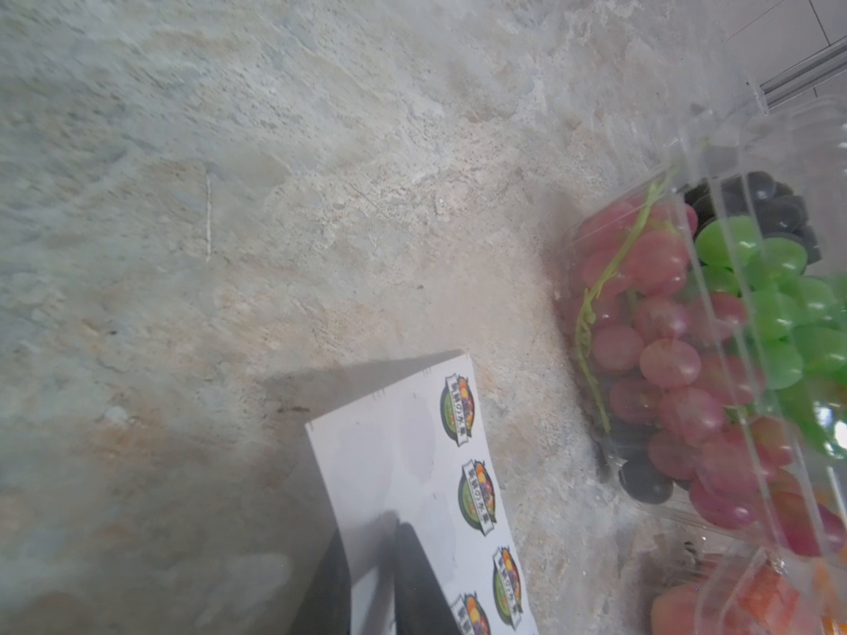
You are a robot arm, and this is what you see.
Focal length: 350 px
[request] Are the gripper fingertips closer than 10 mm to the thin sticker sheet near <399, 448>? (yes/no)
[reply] no
